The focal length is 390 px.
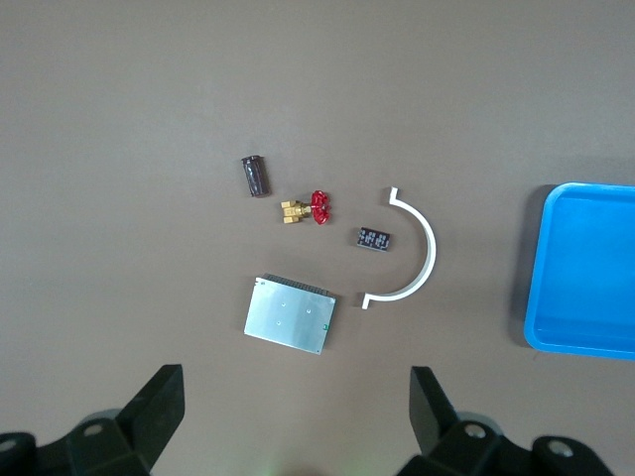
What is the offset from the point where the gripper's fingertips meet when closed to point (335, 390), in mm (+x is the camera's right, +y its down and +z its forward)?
(37, 195, 501)

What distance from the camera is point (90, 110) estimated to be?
2.048ft

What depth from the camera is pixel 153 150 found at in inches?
24.65

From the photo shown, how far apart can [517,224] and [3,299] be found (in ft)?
2.934

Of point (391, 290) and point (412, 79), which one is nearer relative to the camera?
point (412, 79)

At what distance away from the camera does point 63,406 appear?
2.334ft

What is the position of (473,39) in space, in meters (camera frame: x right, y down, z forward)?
(0.226, -0.300, 0.564)

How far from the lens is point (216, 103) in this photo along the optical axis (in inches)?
23.91

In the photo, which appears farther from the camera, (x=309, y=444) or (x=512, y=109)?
(x=309, y=444)

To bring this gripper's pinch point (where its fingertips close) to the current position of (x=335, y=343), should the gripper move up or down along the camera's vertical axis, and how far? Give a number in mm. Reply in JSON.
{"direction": "down", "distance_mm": 110}

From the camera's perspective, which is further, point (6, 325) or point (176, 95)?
point (6, 325)

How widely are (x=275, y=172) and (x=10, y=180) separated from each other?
46.0cm

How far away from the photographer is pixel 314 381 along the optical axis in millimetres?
665

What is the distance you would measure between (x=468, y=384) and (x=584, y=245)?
11.42 inches

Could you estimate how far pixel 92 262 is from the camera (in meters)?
0.664

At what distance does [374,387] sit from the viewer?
0.659m

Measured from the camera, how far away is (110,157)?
633mm

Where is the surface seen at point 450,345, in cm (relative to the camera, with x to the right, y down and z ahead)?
(21.7, 17.2, 63.7)

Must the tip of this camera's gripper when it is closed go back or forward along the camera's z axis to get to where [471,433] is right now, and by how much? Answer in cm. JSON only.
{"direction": "back", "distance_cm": 6.1}

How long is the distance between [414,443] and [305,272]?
0.359 metres

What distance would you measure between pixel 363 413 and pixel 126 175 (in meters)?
0.572

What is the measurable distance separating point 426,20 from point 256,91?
27.5cm

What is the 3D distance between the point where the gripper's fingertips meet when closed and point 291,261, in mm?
476

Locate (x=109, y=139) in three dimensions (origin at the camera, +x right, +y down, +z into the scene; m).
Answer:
(-0.348, -0.170, 0.629)

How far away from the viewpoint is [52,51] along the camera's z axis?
61.4 centimetres
